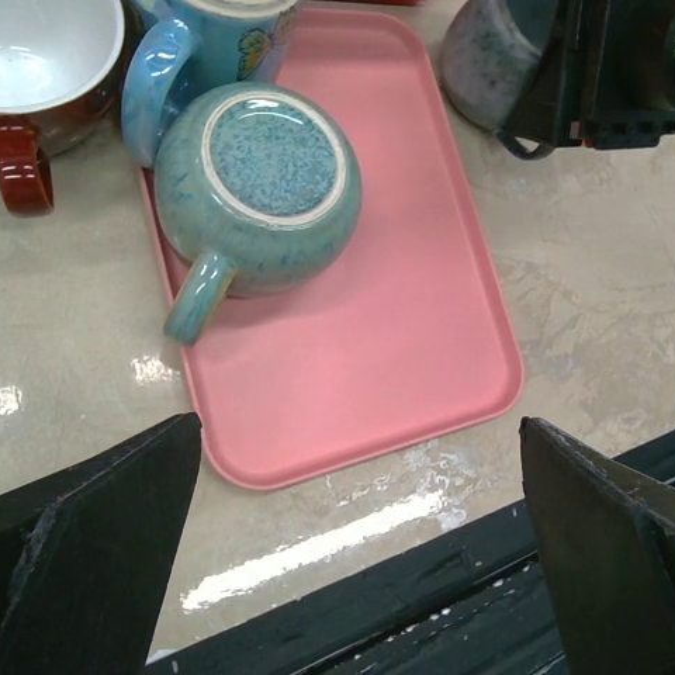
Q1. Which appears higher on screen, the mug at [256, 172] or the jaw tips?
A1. the mug at [256, 172]

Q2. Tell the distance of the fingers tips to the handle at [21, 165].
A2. 19.5 centimetres

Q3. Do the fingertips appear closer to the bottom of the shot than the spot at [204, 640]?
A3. no

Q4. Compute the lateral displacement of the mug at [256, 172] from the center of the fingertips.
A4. left: 5.3 centimetres

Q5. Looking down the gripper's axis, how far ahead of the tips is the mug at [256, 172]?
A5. 14.9 centimetres

